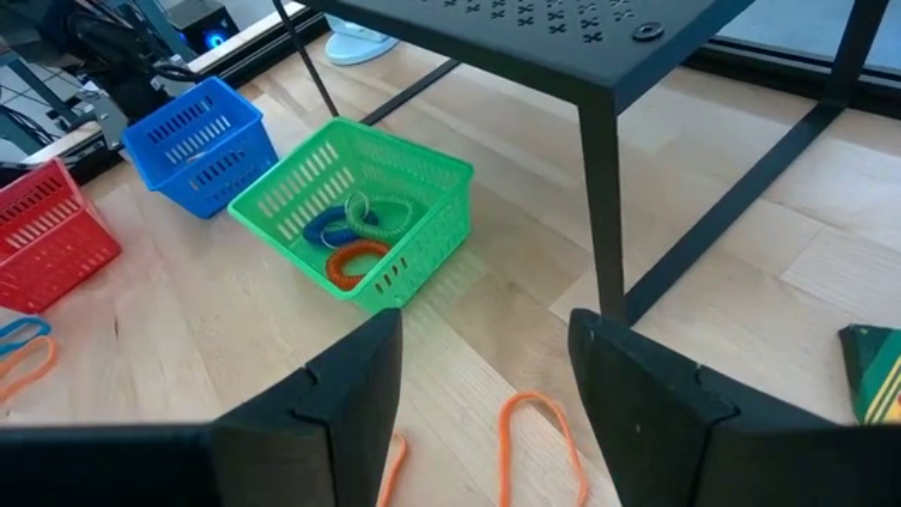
Which way, right or left, must a person slide the red basket at x=58, y=245 in this image to put it in line with the gripper?
right
which side of the image does the green basket at x=352, y=161 need to move toward to line up with the gripper?
right
Which direction in the image, down or up, should the green basket at x=352, y=161 be moved toward the red basket at x=58, y=245?
down
